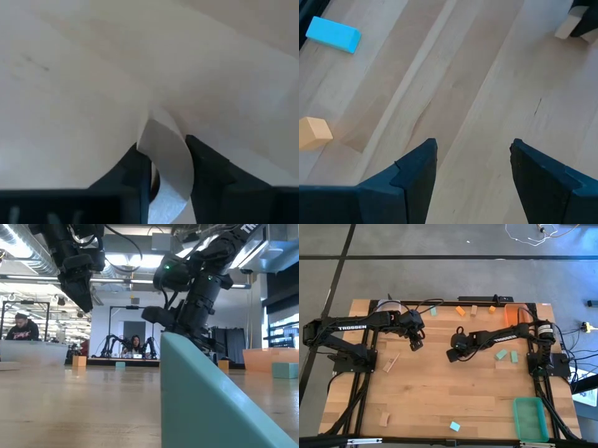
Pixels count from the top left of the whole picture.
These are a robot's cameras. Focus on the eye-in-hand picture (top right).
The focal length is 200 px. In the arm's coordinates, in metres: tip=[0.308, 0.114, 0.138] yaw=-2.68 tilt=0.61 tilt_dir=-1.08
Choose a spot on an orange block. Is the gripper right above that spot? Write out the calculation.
Orange block: pixel (309, 133)
Spot straight below the gripper: (466, 160)
Gap right in the picture ≈ -0.177 m
Gap up in the picture ≈ 0.028 m
Picture right, in the arm's axes = (cos(yaw), sin(yaw)) = (cos(-2.68), sin(-2.68)) = (-0.895, -0.445)
Picture up, in the arm's axes = (-sin(yaw), cos(yaw)) = (0.445, -0.895)
Move = gap right × picture right + gap up × picture up = -0.177 × (-0.895, -0.445) + 0.028 × (0.445, -0.895) = (0.171, 0.054) m
Target = tip + move = (0.308, 0.114) + (0.171, 0.054) = (0.479, 0.168) m
Length of the move = √(0.171² + 0.054²) = 0.179 m
Lined up (within 0.02 m)? 0.179 ≥ 0.02, so no
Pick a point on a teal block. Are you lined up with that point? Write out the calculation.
Teal block: pixel (332, 34)
Spot straight below the gripper: (466, 160)
Gap right in the picture ≈ -0.171 m
Gap up in the picture ≈ 0.157 m
Picture right, in the arm's axes = (cos(yaw), sin(yaw)) = (cos(-2.68), sin(-2.68)) = (-0.895, -0.445)
Picture up, in the arm's axes = (-sin(yaw), cos(yaw)) = (0.445, -0.895)
Move = gap right × picture right + gap up × picture up = -0.171 × (-0.895, -0.445) + 0.157 × (0.445, -0.895) = (0.223, -0.064) m
Target = tip + move = (0.308, 0.114) + (0.223, -0.064) = (0.531, 0.050) m
Length of the move = √(0.223² + (-0.064)²) = 0.232 m
Lined up (within 0.02 m)? 0.232 ≥ 0.02, so no
